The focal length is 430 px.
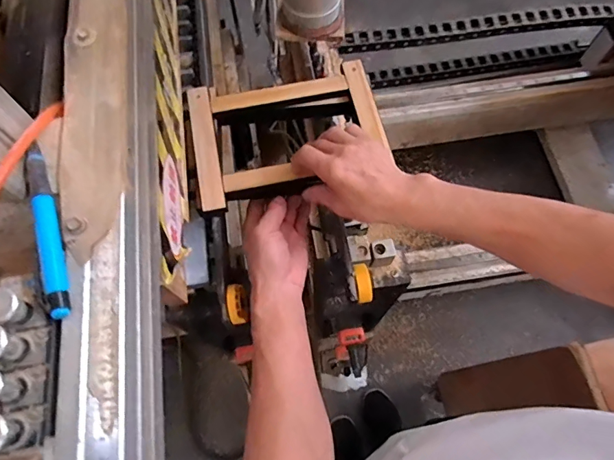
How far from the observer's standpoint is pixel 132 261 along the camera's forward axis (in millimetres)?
296

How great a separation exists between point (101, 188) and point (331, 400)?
1.29 metres

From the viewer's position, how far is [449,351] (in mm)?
1512

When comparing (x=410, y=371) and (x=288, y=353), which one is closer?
(x=288, y=353)

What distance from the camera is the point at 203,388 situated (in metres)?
1.51

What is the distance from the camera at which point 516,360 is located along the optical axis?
829 mm

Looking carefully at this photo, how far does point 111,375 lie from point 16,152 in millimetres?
152

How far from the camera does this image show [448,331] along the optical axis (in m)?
1.54

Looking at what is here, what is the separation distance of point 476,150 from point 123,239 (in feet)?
5.55

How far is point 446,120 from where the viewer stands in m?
1.60

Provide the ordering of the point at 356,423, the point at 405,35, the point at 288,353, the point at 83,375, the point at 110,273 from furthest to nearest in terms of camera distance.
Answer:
the point at 405,35 → the point at 356,423 → the point at 288,353 → the point at 110,273 → the point at 83,375

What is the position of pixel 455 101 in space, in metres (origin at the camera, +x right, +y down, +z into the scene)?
(0.533, -0.464, 1.546)

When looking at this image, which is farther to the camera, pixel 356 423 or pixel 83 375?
pixel 356 423

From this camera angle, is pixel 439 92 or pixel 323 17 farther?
pixel 439 92

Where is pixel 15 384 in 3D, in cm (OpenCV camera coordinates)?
(-15.5, 8.2, 22.9)

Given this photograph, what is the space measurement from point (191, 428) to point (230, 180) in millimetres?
1202

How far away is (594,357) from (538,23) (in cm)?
141.9

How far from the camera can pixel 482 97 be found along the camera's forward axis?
1556mm

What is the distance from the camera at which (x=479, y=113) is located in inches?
63.36

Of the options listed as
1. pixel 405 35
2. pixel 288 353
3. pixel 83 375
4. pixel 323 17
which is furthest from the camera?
pixel 405 35

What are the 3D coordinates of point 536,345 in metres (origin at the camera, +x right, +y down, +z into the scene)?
(0.784, 0.394, 1.470)

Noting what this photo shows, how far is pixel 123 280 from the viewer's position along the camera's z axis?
27.5 centimetres

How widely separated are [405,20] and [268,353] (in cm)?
231.5
